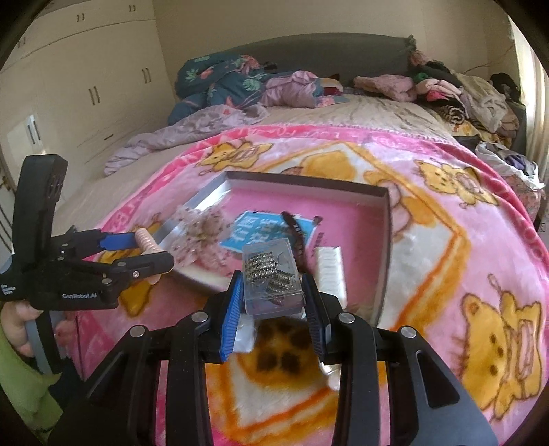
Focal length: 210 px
**Depth-wise, which is further back, the point at (x=271, y=298) or the point at (x=189, y=71)?**
the point at (x=189, y=71)

**How much further from the lens than the point at (x=316, y=104) is the point at (x=187, y=56)? Give it in centimeters. A rough figure will do.**
85 cm

**how far is it the point at (x=284, y=95) to the point at (x=187, y=56)
Give it in centimeters. A rough figure will do.**
192 cm

**In this picture, how far from the camera is the point at (x=325, y=144)? Give it in centimeters. A rough figure will do.**
53 cm

**Could you check which is nearer to the camera, the point at (x=116, y=143) or the point at (x=284, y=95)?**
the point at (x=284, y=95)

